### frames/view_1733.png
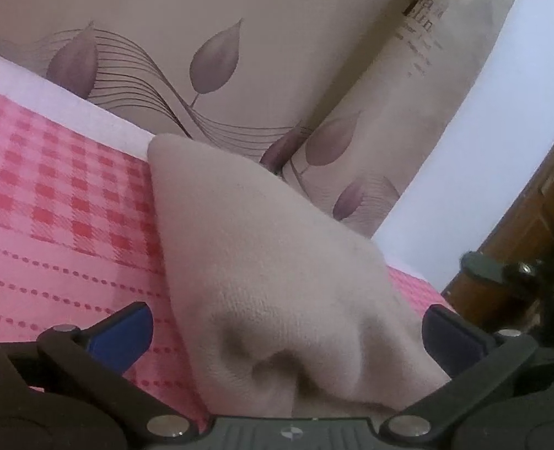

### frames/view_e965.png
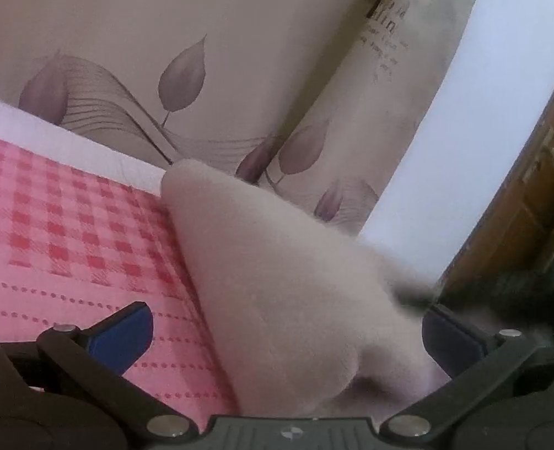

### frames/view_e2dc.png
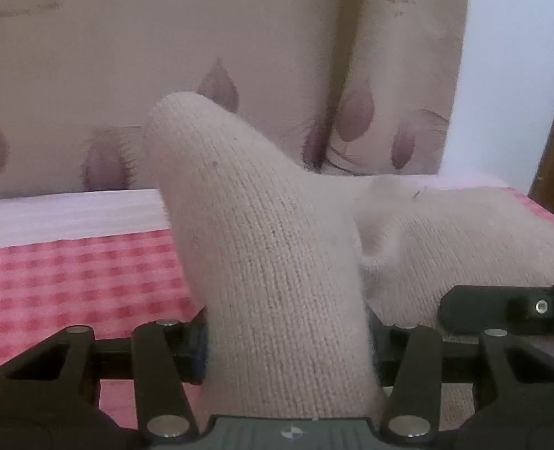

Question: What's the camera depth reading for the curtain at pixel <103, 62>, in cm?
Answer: The camera is 38.9cm from the curtain at pixel <103, 62>.

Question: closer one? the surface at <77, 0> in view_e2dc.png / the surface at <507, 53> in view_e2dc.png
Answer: That would be the surface at <77, 0> in view_e2dc.png.

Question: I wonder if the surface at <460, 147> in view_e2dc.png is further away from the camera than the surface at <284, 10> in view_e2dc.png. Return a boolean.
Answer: True

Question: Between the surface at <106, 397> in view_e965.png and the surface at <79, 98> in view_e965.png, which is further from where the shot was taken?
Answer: The surface at <79, 98> in view_e965.png is more distant.

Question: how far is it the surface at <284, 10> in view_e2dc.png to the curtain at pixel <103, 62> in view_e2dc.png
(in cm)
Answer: The distance is about 21.4cm.

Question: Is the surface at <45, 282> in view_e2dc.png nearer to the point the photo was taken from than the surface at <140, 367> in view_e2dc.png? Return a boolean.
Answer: False

